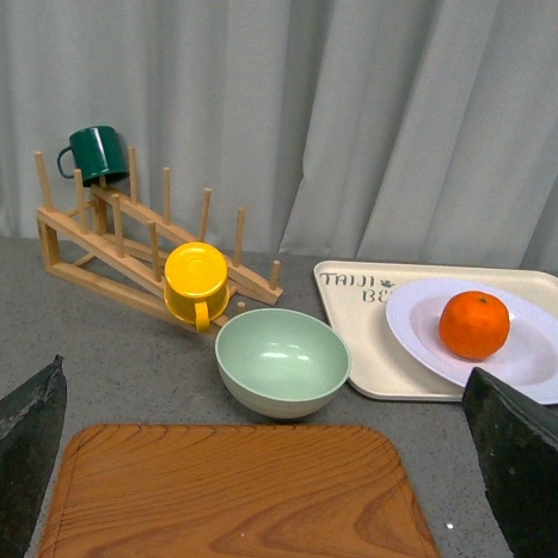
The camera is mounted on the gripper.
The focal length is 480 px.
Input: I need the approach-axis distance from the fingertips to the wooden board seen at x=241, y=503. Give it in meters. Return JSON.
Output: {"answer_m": 0.172}
